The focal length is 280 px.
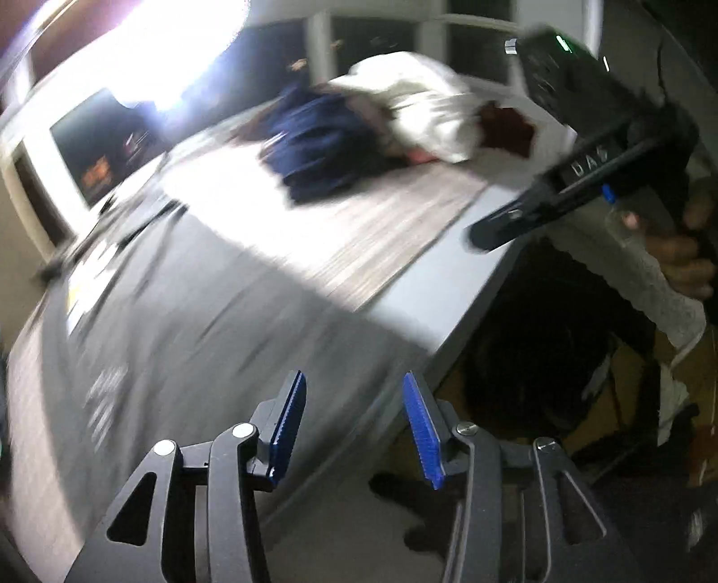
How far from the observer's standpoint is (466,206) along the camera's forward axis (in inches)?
11.31

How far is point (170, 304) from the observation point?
0.235 meters

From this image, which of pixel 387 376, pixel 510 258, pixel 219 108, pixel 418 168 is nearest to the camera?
pixel 387 376

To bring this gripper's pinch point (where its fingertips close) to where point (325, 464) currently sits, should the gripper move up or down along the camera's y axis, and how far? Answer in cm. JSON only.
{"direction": "down", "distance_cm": 6.9}

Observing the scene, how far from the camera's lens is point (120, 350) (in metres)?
0.208

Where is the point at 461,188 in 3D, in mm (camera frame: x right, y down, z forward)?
(136, -145, 310)

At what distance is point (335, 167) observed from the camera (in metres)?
0.322

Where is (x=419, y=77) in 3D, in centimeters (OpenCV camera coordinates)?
(9.9, -34.1, 30.5)

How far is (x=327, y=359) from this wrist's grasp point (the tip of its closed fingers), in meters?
0.062

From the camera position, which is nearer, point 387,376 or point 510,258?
point 387,376

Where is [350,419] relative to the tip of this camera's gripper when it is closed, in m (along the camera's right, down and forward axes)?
(-0.002, 0.040, 0.035)

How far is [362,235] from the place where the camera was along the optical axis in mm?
269

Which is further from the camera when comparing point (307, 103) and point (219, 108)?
point (219, 108)

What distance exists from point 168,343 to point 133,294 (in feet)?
0.356

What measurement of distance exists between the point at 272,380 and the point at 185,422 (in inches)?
3.25

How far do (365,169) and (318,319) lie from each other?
0.751 feet

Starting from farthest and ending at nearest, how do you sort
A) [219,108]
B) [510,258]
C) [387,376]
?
[219,108]
[510,258]
[387,376]

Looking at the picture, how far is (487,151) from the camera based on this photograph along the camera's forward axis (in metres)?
0.378

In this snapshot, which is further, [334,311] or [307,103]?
[307,103]

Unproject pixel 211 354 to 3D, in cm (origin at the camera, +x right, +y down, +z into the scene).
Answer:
(-11.6, 4.3, 20.0)

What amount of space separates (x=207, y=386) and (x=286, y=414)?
131 millimetres

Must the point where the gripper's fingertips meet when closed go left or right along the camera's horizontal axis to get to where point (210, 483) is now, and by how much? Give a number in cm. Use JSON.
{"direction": "left", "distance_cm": 3.7}

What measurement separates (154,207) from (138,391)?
34.9 cm

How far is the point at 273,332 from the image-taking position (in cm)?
20.8

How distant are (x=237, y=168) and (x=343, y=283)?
1.135 feet

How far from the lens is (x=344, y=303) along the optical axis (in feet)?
0.729

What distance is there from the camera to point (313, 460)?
0.505 feet
